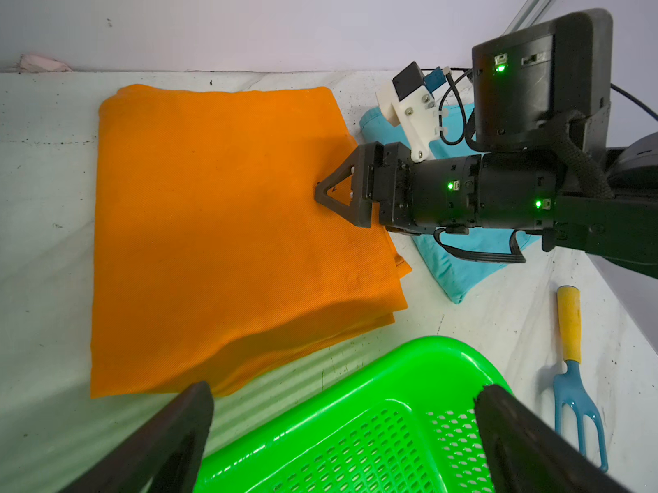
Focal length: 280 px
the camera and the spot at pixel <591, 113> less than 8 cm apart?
no

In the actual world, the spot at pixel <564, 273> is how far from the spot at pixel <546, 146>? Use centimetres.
35 cm

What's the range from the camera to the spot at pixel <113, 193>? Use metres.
0.27 m

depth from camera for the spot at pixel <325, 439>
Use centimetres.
24 cm

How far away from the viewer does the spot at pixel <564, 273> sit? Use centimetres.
40 cm

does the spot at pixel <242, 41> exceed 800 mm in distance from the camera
no

